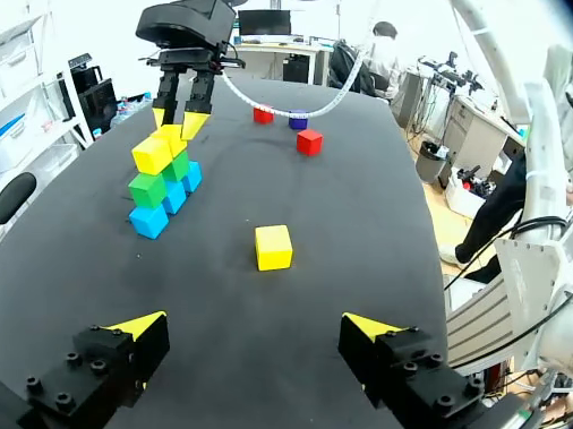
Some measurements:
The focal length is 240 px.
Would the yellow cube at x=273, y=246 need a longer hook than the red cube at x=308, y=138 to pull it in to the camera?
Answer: No
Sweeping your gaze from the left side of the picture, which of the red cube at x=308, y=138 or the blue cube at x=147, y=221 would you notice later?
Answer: The red cube
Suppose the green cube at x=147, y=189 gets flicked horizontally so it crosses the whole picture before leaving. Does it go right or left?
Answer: Right
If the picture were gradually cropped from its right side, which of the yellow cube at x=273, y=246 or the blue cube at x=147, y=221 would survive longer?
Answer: The blue cube
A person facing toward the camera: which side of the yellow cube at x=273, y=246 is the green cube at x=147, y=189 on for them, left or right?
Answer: Right
